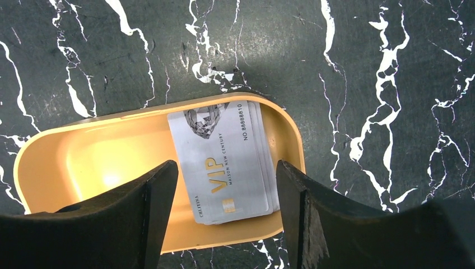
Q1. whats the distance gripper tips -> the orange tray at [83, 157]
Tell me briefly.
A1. 4.9 inches, roughly.

